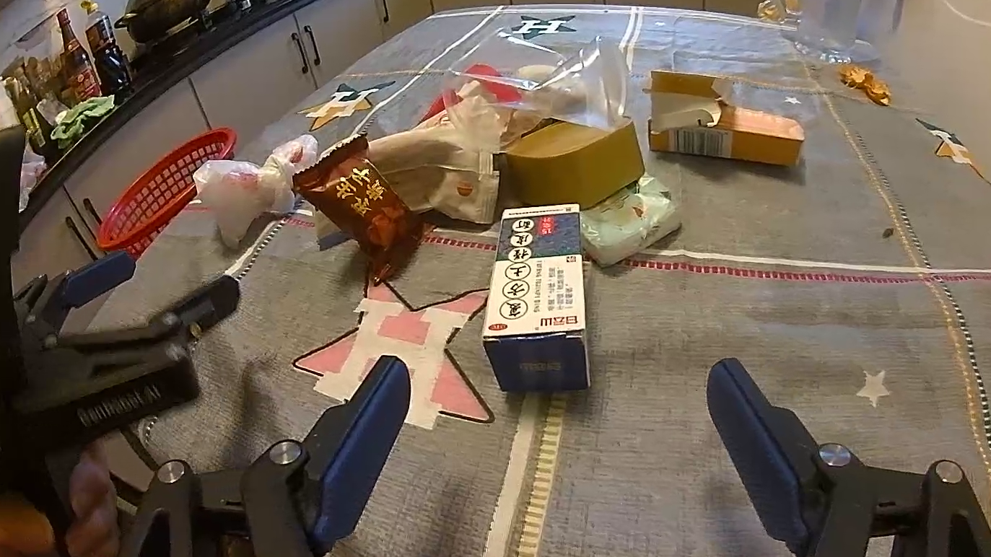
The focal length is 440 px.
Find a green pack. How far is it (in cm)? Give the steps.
Position in the image: (630, 218)
Endpoints: (616, 196), (646, 248)
Size in the image = √((646 - 616)² + (248 - 196)²) = 60 px
Physical size ≈ 3.2 cm
Distance = focal length × physical size / size in the image = 440 × 3.2 / 60 = 23.5 cm
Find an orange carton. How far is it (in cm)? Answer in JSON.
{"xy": [724, 125], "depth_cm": 26.5}
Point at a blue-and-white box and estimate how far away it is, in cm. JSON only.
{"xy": [540, 295], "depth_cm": 15.6}
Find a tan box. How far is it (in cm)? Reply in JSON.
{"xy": [577, 166], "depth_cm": 21.6}
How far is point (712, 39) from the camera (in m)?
0.473
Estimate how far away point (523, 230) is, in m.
0.188
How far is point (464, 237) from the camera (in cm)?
24.0
